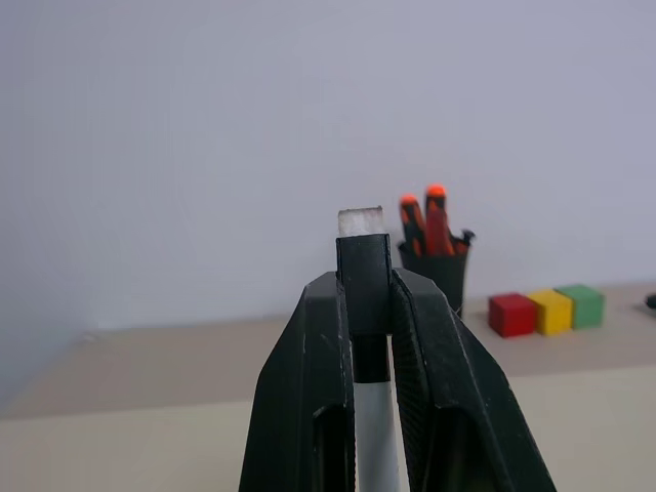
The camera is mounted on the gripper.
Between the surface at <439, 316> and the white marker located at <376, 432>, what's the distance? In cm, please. Estimated: 3.8cm.
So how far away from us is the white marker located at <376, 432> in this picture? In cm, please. About 9.6cm.
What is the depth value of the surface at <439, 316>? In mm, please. 75mm, roughly.
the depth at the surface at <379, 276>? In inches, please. Roughly 3.8in.
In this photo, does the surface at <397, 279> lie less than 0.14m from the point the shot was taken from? Yep.
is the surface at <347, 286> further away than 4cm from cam Yep.
